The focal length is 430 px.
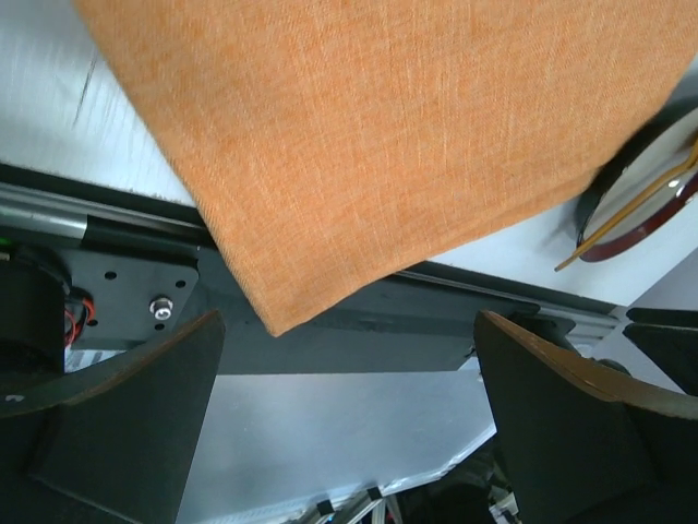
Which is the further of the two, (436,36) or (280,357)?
(280,357)

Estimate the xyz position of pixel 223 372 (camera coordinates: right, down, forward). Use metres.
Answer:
(-0.109, 0.088, 0.361)

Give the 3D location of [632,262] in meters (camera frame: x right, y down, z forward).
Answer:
(0.403, -0.009, 0.610)

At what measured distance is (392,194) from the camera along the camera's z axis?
0.962ft

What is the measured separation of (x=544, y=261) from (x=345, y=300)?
260 millimetres

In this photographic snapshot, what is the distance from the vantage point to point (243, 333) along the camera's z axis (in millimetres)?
335

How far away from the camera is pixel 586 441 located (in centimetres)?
7.8

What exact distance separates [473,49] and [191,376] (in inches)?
8.89

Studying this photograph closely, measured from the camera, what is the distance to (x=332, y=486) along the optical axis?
77.2 cm

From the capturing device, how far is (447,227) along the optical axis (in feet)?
1.10

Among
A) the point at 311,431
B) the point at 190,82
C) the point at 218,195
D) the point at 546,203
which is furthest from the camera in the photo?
the point at 311,431

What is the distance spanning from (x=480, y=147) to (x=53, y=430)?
292mm

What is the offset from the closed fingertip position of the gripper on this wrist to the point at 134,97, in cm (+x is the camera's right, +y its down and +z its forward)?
(-8.6, -8.6, 2.2)

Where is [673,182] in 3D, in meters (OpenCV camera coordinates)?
(0.349, -0.093, 0.459)

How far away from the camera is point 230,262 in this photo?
256mm

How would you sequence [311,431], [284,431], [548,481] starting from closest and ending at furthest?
[548,481] → [284,431] → [311,431]

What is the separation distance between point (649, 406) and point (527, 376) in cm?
3.9

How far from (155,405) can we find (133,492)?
1.8 cm

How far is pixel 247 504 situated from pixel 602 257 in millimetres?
611

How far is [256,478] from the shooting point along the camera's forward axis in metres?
0.59

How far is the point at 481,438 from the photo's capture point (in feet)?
3.23

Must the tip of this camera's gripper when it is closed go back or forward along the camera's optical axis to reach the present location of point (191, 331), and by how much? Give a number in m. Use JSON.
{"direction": "back", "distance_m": 0.029}

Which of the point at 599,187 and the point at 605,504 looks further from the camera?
the point at 599,187

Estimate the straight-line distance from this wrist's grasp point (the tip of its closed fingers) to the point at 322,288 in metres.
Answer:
0.17

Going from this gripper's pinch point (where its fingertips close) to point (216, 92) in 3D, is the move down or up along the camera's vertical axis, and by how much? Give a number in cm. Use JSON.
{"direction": "up", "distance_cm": 9.6}

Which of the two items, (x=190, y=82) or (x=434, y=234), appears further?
(x=434, y=234)

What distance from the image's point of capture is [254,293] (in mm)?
281
